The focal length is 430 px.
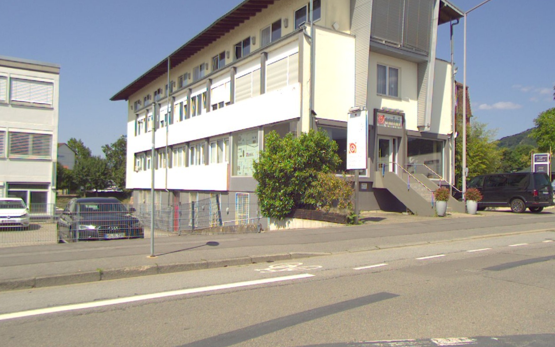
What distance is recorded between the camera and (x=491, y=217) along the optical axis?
57.8ft

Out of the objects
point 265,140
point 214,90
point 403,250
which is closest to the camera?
point 403,250

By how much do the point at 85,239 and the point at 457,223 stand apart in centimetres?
1215

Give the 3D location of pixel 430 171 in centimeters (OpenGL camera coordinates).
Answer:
(902, 10, -2587)

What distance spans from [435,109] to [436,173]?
5344mm

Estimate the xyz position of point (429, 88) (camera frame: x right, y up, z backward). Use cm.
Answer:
(862, 464, -2480)

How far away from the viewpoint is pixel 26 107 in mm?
25061

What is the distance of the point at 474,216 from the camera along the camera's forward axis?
58.2ft

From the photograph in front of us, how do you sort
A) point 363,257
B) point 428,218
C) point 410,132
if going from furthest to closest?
point 410,132
point 428,218
point 363,257

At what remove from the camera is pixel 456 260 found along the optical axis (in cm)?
850

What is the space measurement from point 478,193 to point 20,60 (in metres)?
25.7

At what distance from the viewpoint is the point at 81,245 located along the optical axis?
30.9 feet

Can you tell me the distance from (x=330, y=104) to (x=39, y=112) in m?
17.4

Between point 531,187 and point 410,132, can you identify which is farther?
point 410,132

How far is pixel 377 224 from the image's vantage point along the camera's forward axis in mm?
14542

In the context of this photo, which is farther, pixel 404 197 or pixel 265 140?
pixel 404 197

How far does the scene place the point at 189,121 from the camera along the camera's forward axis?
3031 cm

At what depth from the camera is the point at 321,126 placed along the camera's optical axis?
20977 millimetres

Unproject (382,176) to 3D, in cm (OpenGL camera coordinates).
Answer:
(516, -14, -2151)

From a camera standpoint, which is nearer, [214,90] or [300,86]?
[300,86]

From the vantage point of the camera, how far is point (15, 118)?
81.2ft

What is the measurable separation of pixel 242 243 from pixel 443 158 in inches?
735

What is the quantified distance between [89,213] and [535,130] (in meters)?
37.5
